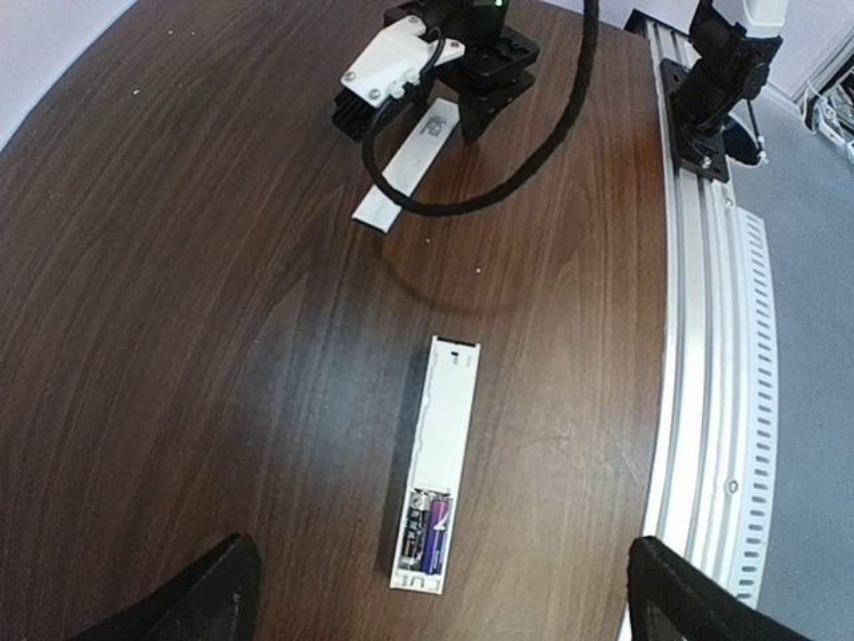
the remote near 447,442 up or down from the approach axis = down
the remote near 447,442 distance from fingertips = 6.2 inches
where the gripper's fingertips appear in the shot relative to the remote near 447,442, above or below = below
